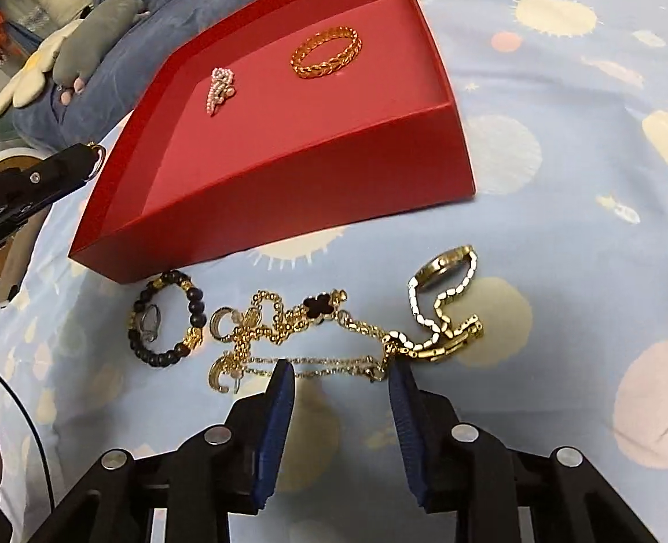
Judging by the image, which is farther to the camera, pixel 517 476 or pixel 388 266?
pixel 388 266

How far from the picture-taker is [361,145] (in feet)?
0.372

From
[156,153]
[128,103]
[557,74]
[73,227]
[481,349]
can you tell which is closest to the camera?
[481,349]

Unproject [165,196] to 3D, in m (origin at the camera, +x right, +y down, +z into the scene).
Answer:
(-0.129, -0.057, 0.246)

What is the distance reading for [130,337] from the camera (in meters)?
0.195

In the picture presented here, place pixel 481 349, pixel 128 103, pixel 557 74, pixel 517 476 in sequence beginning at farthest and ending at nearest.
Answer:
pixel 128 103 > pixel 557 74 > pixel 481 349 > pixel 517 476

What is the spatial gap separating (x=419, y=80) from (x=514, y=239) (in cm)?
11.2

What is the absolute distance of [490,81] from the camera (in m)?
0.161

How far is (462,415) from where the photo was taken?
0.353 feet

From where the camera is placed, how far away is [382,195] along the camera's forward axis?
0.453ft

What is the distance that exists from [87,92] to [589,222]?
49.14 inches

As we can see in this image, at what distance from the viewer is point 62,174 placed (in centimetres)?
13.0

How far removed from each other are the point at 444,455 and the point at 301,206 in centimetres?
10.9

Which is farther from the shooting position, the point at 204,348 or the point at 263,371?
the point at 204,348

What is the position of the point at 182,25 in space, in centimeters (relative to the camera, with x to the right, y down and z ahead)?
(-37.1, -59.7, 65.5)

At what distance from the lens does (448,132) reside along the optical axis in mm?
105

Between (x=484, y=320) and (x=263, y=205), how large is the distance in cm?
9.8

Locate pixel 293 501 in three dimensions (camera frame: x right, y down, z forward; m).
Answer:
(-0.016, 0.089, 0.117)

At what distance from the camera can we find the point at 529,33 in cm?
16.5

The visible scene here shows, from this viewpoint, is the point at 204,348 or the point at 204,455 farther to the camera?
the point at 204,348

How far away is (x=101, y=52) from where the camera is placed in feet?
2.708

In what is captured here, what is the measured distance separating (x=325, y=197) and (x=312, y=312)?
48 millimetres

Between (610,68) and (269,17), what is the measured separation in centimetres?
28.0
